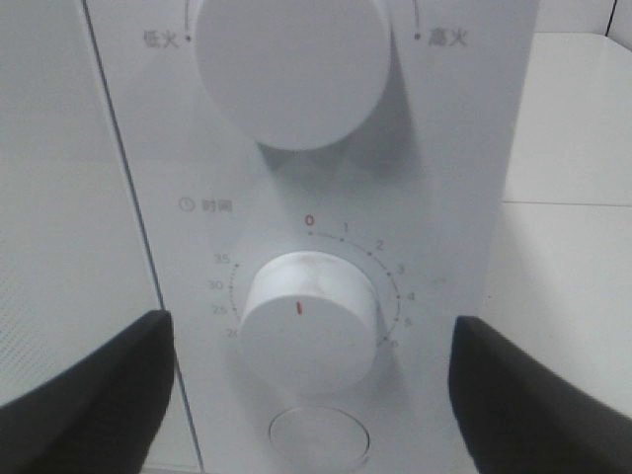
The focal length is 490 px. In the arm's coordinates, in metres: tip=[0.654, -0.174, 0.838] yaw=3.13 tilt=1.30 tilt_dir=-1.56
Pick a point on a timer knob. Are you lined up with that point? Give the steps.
Timer knob: pixel (309, 320)
Where the gripper would land if lowered vertically: (317, 347)
Error right in the picture ~ -0.002 m
Error up in the picture ~ 0.005 m
Picture right, in the arm's axes = (cos(yaw), sin(yaw)) = (cos(3.13), sin(3.13)) = (-1.000, 0.012)
Picture up, in the arm's axes = (-sin(yaw), cos(yaw)) = (-0.012, -1.000)
Move = error right * picture right + error up * picture up = -0.002 * (-1.000, 0.012) + 0.005 * (-0.012, -1.000) = (0.002, -0.005) m
New position = tip + move = (0.654, -0.174) + (0.002, -0.005) = (0.656, -0.179) m
Distance to move = sqrt(0.002**2 + (-0.005)**2) = 0.005 m
Lined up (within 0.02 m)? 0.005 < 0.02, so yes
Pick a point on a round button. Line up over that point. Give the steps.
Round button: pixel (318, 434)
Where the gripper would land if lowered vertically: (317, 347)
Error right in the picture ~ -0.003 m
Error up in the picture ~ 0.015 m (measured parallel to the ground, though from here the point appears below the landing spot)
Picture right, in the arm's axes = (cos(yaw), sin(yaw)) = (cos(3.13), sin(3.13)) = (-1.000, 0.012)
Picture up, in the arm's axes = (-sin(yaw), cos(yaw)) = (-0.012, -1.000)
Move = error right * picture right + error up * picture up = -0.003 * (-1.000, 0.012) + 0.015 * (-0.012, -1.000) = (0.003, -0.015) m
New position = tip + move = (0.654, -0.174) + (0.003, -0.015) = (0.657, -0.189) m
Distance to move = sqrt(0.003**2 + (-0.015)**2) = 0.015 m
Lined up before the move (within 0.02 m)? 0.015 < 0.02, so yes
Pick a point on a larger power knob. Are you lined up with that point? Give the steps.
Larger power knob: pixel (292, 58)
Where the gripper would land if lowered vertically: (317, 347)
Error right in the picture ~ 0.000 m
Error up in the picture ~ 0.009 m
Picture right, in the arm's axes = (cos(yaw), sin(yaw)) = (cos(3.13), sin(3.13)) = (-1.000, 0.012)
Picture up, in the arm's axes = (-sin(yaw), cos(yaw)) = (-0.012, -1.000)
Move = error right * picture right + error up * picture up = 0.000 * (-1.000, 0.012) + 0.009 * (-0.012, -1.000) = (0.000, -0.009) m
New position = tip + move = (0.654, -0.174) + (0.000, -0.009) = (0.654, -0.183) m
Distance to move = sqrt(0.000**2 + (-0.009)**2) = 0.009 m
Lined up (within 0.02 m)? 0.009 < 0.02, so yes
